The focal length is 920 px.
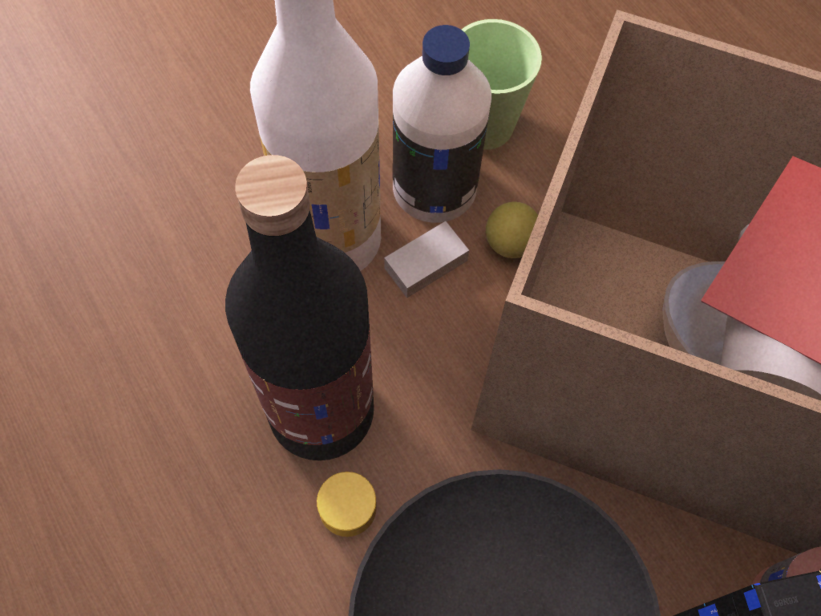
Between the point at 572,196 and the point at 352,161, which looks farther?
the point at 572,196

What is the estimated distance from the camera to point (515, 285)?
46.1cm

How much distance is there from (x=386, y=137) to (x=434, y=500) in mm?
312

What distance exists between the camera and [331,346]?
0.476 m

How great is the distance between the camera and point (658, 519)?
634 mm

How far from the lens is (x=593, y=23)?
813 millimetres

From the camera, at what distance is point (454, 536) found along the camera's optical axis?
2.015ft

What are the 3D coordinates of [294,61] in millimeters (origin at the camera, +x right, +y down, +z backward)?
(-63, -135, -504)

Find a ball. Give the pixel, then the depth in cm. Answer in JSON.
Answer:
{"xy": [511, 228], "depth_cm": 68.0}

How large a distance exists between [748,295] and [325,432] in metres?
0.269

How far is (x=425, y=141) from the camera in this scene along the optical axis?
63.0cm

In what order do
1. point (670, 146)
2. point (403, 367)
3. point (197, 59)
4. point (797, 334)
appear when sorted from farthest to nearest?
point (197, 59) → point (403, 367) → point (670, 146) → point (797, 334)

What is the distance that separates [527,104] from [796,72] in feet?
0.935

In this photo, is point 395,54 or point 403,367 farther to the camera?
point 395,54

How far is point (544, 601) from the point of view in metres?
0.607

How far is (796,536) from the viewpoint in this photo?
0.597m

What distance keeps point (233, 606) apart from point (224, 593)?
1.1 centimetres

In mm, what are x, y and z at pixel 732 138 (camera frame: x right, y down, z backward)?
(204, -107, -584)
